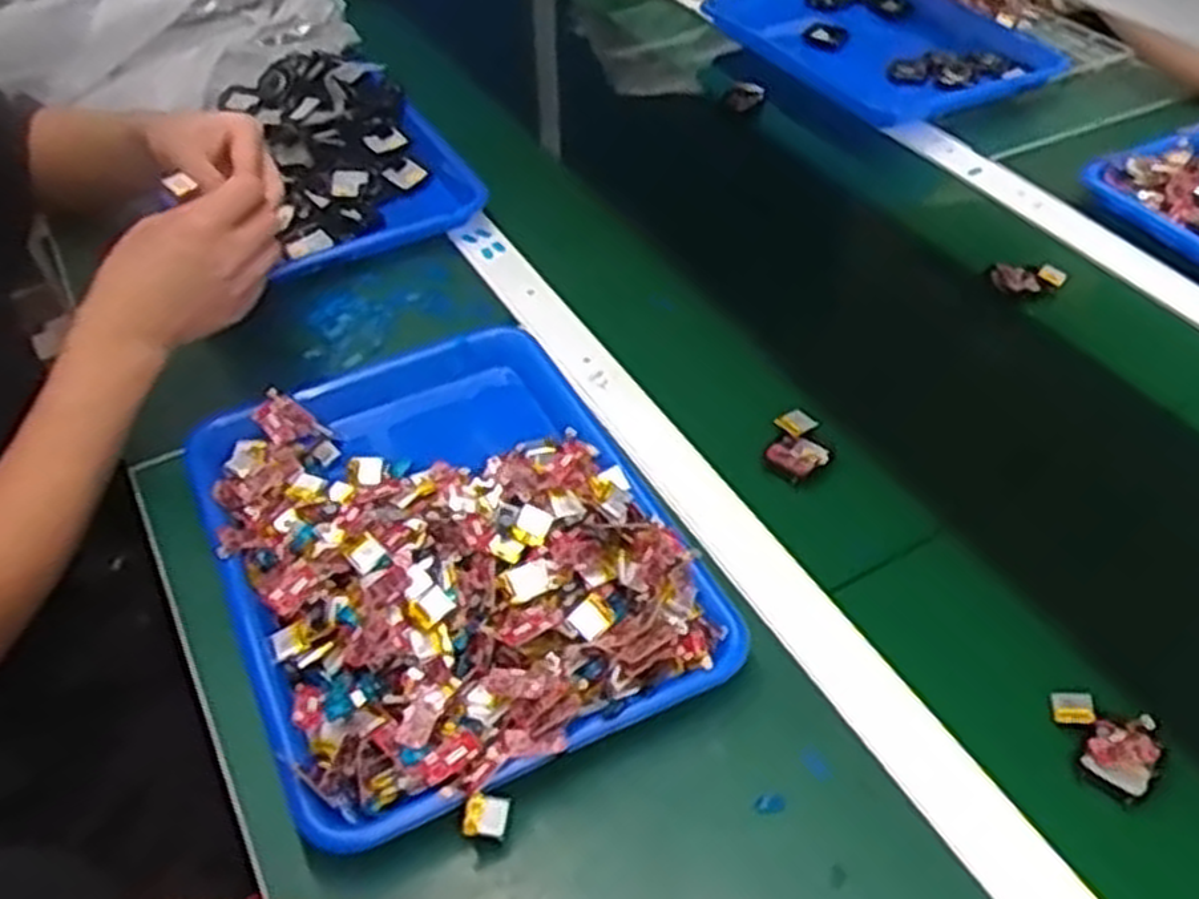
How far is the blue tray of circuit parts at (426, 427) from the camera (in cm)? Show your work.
Edge pixels: (293, 824), (740, 612)
Actual span ≈ 30.3 cm
Span in the image = √((740 − 293)² + (824 − 612)²) = 495 px
Focal length ≈ 1040 px
Depth = focal length × actual span ÷ span in the image = 1040 × 30.3 ÷ 495 = 63.7 cm
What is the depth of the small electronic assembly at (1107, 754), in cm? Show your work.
Edge pixels: (1055, 724), (1158, 724)
Actual span ≈ 5.4 cm
Span in the image = 1158 − 1055 = 103 px
Depth = focal length × actual span ÷ span in the image = 1040 × 5.4 ÷ 103 = 54.5 cm
